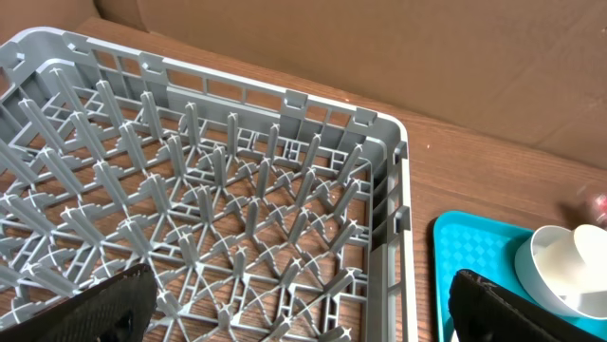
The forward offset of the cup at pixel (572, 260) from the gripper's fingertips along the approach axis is 0.213m.
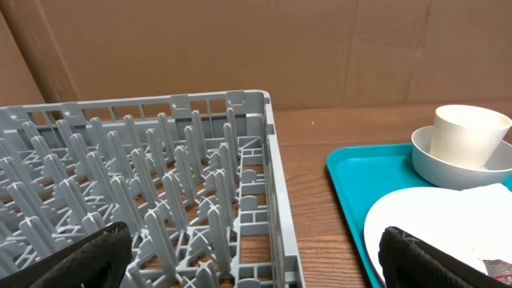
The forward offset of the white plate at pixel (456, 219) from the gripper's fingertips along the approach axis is 0.154m.
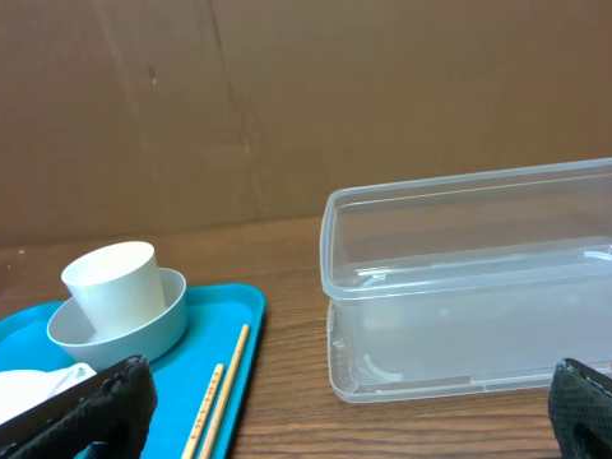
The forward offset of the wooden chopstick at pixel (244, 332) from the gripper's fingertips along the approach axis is 0.242m.
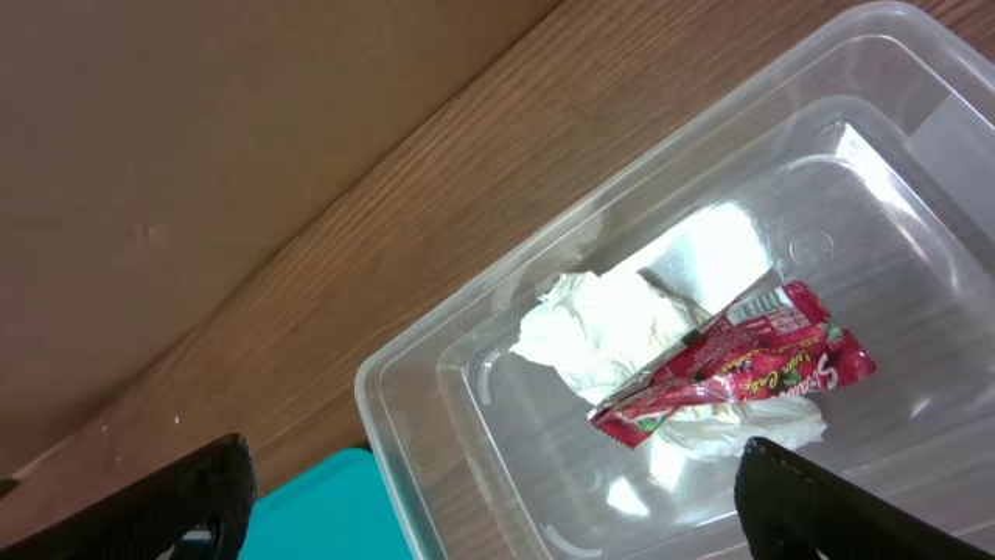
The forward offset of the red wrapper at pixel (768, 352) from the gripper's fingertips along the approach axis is 0.139m.
